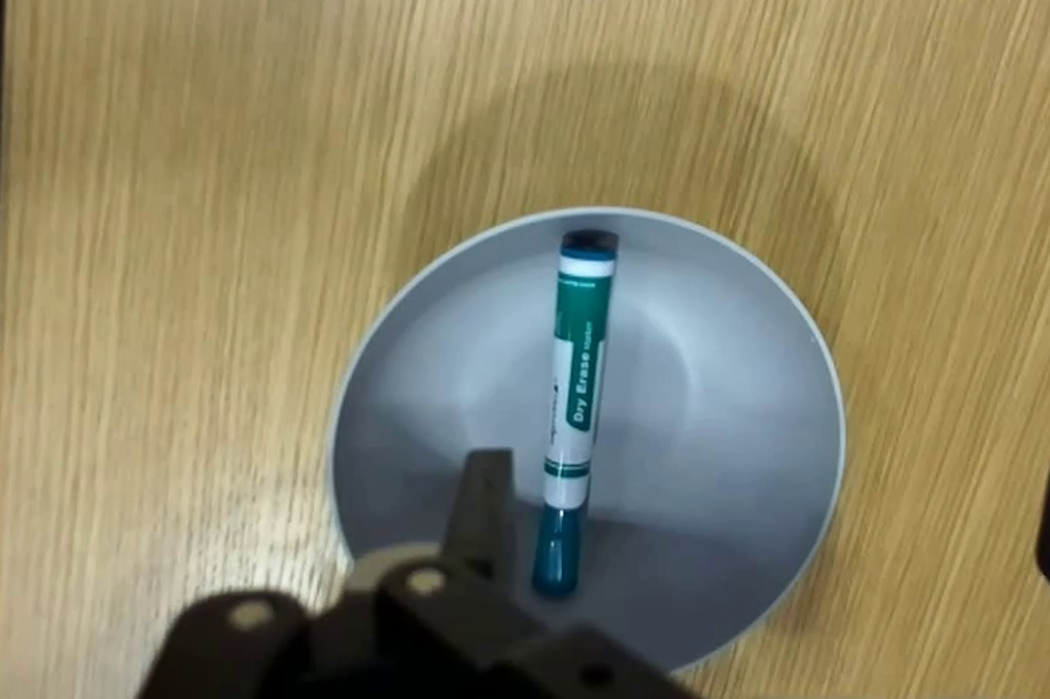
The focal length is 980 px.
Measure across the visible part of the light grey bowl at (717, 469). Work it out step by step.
Actual size ≈ 16.3 cm
Opposite edges: (370, 333), (835, 502)
Size in the image = √((835 - 370)² + (502 - 333)²) = 495 px
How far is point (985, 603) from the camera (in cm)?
43.3
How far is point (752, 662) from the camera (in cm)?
42.4
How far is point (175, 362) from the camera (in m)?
0.353
